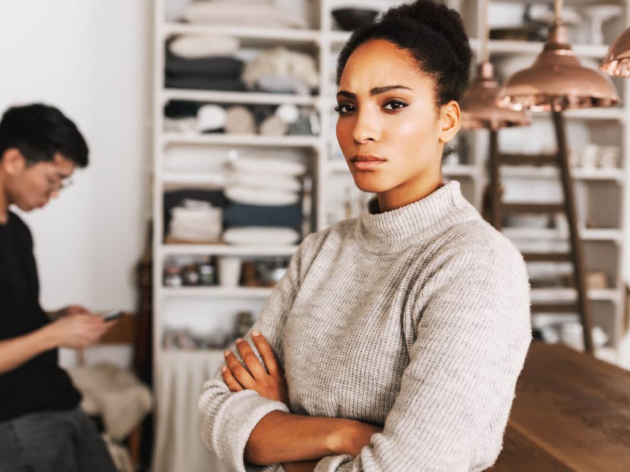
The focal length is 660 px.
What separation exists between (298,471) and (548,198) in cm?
323

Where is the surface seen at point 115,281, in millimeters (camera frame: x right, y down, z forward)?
(-1099, 251, 3590)

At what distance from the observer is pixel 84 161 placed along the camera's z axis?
2.12 meters

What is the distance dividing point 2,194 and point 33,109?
0.91ft

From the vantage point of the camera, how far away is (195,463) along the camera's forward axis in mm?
3318

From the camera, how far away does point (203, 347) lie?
3474 millimetres

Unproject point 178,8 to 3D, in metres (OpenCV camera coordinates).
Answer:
(-0.74, -1.23, 3.54)

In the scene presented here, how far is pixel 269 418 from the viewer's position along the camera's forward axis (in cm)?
114

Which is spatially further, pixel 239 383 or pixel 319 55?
pixel 319 55

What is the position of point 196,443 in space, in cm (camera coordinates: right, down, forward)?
(-60, 106, 332)

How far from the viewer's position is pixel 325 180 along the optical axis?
3.34 meters

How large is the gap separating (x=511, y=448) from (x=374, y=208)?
66 centimetres

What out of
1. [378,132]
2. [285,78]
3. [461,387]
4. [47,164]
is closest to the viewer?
[461,387]

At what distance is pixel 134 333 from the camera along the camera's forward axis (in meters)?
3.60

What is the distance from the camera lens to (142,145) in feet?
11.7

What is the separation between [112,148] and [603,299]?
288 centimetres

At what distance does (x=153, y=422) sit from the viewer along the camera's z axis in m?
3.39

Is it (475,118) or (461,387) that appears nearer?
(461,387)

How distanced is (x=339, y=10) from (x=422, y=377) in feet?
8.98

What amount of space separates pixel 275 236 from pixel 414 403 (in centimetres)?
245

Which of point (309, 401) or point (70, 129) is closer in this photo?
point (309, 401)

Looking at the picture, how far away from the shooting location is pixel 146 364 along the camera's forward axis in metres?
3.56

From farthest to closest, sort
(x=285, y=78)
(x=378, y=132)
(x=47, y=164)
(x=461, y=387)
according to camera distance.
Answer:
(x=285, y=78), (x=47, y=164), (x=378, y=132), (x=461, y=387)
